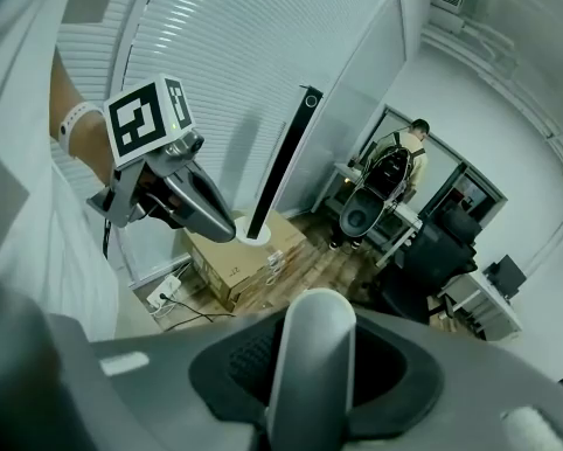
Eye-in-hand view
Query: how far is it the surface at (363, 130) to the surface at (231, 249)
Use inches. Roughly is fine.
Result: 93
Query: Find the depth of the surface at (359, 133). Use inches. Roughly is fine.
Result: 83
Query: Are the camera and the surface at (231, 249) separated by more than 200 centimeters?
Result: nope
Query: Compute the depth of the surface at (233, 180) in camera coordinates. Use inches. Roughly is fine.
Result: 44
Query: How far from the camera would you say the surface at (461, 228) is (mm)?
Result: 1030
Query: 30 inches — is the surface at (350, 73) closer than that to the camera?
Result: nope
